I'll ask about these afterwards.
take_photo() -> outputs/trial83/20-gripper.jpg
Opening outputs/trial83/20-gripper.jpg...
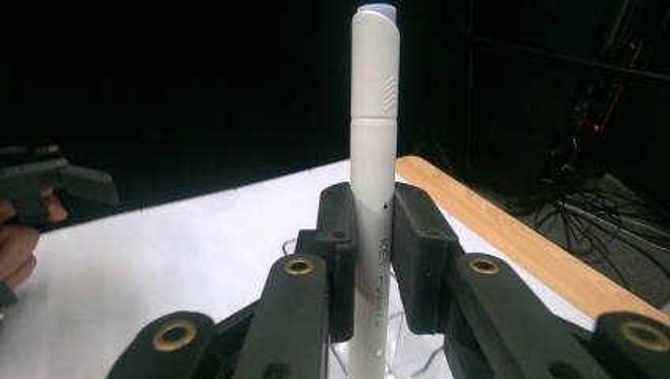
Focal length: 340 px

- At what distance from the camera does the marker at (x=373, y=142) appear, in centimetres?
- Approx. 7.8 cm.
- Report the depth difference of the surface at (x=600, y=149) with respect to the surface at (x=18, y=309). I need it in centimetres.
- Approx. 150.5 cm.
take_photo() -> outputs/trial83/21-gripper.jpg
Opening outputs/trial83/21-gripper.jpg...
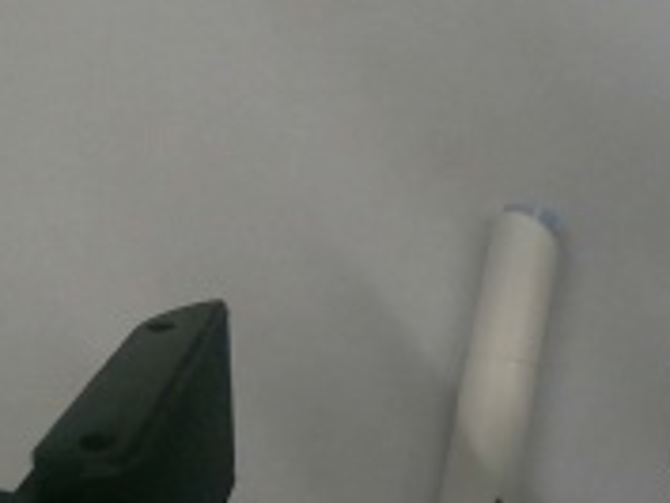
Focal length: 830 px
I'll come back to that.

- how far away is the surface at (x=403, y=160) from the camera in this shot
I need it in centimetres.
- Approx. 16.1 cm.
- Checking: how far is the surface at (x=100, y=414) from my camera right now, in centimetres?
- Approx. 7.3 cm.
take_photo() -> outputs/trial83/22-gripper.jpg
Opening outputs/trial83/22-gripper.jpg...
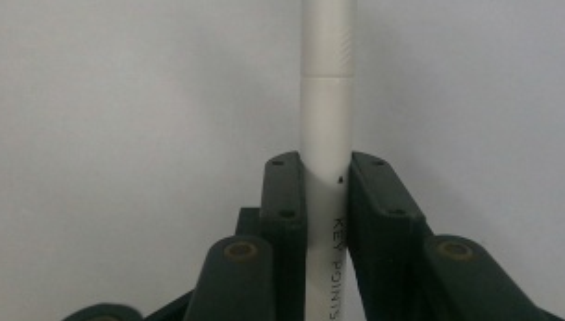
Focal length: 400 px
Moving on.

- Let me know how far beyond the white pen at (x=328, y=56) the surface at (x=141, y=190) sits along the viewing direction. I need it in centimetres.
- Approx. 7.4 cm.
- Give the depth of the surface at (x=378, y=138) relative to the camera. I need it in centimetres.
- Approx. 15.2 cm.
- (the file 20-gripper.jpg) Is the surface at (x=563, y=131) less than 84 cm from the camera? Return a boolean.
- False
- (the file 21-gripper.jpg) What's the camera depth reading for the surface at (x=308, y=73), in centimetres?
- Approx. 16.5 cm.
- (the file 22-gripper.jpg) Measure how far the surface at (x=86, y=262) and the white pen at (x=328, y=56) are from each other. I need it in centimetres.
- Approx. 12.4 cm.
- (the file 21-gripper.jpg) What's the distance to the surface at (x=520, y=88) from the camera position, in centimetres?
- Approx. 16.3 cm.
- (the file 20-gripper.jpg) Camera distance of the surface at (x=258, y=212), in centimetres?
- Approx. 47.7 cm.
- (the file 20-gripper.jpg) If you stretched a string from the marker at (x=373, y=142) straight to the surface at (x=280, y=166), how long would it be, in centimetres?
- Approx. 101.5 cm.
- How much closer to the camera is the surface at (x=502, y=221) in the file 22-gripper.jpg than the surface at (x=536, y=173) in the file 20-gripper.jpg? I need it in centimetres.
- 139.6 cm.
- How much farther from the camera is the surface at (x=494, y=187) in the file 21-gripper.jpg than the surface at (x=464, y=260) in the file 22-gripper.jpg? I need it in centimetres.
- 9.7 cm.
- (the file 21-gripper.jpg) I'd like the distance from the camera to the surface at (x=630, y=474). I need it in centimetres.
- Approx. 14.8 cm.
